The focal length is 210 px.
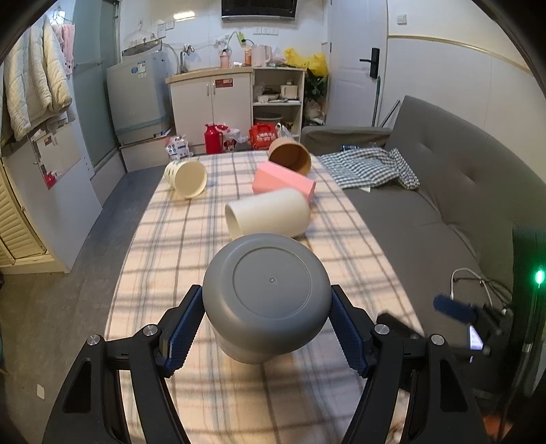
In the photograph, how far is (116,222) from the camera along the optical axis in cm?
112.9

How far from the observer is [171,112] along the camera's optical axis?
5.308 ft

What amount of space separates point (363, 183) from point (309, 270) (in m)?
0.842

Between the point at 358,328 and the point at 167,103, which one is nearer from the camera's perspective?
the point at 358,328

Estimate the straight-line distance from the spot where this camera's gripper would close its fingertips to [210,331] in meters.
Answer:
0.119

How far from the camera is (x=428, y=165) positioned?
729 mm

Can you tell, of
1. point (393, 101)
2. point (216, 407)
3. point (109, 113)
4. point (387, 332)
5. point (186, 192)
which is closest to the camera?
point (387, 332)

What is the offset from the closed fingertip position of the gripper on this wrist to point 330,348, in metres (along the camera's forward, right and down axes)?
(0.060, 0.069, 0.086)

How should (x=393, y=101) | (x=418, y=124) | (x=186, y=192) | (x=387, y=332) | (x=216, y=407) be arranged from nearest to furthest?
(x=387, y=332)
(x=216, y=407)
(x=186, y=192)
(x=418, y=124)
(x=393, y=101)

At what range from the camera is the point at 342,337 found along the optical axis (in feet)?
0.279

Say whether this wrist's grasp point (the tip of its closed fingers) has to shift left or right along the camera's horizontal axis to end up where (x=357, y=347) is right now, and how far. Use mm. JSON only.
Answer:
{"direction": "right", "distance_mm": 36}

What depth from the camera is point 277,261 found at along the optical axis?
10.5 cm

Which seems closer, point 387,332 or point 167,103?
point 387,332

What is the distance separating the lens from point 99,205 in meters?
1.195

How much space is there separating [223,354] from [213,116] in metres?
1.890

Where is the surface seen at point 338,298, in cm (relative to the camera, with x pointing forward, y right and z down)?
(9.8, 3.7, 3.3)

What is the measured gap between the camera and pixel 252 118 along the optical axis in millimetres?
1693

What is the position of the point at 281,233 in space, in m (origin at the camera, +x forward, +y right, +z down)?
(0.266, 0.021, -0.001)

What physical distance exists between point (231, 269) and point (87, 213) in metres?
1.522

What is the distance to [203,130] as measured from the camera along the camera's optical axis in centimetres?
168.1

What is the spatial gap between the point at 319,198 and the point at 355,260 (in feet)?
0.497

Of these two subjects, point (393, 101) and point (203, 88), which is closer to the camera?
point (393, 101)

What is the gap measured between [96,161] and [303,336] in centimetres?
185.5

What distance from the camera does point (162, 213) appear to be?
0.352 m

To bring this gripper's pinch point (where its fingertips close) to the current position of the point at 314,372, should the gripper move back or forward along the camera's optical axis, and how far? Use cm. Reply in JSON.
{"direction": "forward", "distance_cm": 4.1}

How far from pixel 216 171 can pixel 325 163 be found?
2.063ft

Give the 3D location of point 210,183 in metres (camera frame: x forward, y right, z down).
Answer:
(0.425, -0.115, -0.106)
